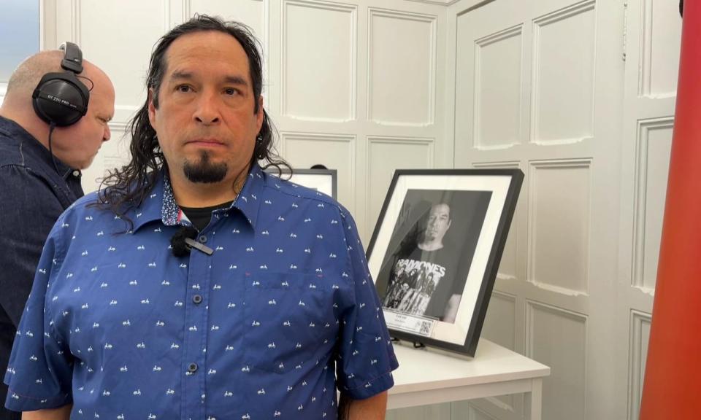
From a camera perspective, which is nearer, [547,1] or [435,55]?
[547,1]

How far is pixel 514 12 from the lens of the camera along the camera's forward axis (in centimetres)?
210

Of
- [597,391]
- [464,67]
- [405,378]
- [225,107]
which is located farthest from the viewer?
[464,67]

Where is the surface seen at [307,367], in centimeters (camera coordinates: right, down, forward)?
(-8, 28, 98)

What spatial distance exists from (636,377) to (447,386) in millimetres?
605

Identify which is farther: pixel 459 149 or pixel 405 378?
pixel 459 149

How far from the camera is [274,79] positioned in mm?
2211

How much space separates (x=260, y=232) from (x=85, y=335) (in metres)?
0.34

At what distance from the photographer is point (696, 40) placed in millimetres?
1108

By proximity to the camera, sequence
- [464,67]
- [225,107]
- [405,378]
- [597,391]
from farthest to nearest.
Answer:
1. [464,67]
2. [597,391]
3. [405,378]
4. [225,107]

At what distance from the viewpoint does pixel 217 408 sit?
90cm

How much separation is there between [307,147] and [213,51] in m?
1.27

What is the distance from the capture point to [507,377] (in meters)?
1.50

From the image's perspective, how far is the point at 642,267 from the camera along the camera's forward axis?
1.58 meters

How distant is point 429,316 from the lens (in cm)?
168

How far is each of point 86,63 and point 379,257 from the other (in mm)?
1097

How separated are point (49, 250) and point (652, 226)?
1.52 metres

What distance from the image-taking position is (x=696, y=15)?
112 cm

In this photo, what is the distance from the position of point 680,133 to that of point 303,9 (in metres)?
1.57

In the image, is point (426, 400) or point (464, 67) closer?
point (426, 400)

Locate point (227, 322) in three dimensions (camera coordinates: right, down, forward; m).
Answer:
(-0.21, 0.19, 0.93)

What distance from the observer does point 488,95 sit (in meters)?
2.26

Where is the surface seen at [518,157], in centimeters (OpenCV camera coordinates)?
(64, -20, 208)
